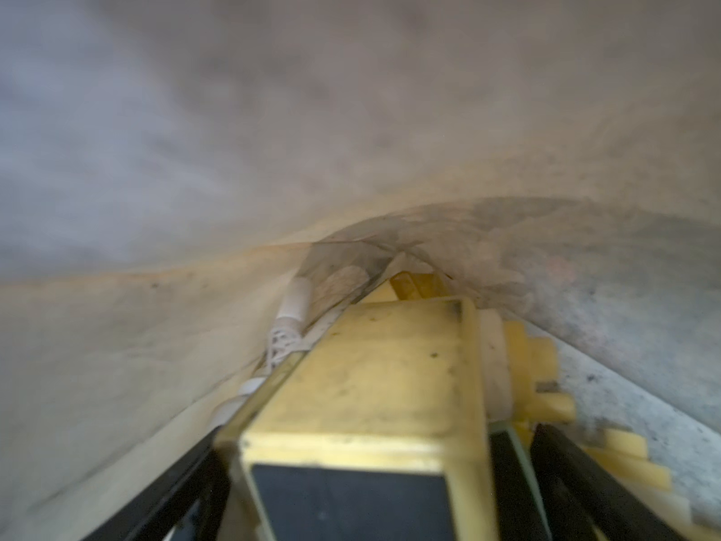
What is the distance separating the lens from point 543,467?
0.085m

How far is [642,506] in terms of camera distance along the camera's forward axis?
5.9cm

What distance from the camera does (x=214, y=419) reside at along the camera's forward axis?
9.8 cm

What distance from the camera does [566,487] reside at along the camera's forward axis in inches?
2.99

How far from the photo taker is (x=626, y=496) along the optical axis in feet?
0.203

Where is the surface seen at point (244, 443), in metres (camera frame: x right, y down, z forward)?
(-0.022, 0.031, 0.061)

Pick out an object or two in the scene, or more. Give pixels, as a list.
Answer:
- yellow sharpener (375, 375)

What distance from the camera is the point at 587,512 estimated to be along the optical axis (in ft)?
0.224

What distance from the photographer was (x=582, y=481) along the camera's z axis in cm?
6.9

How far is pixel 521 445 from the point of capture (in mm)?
74

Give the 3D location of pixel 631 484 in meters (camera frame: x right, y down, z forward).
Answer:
(0.094, 0.069, 0.098)
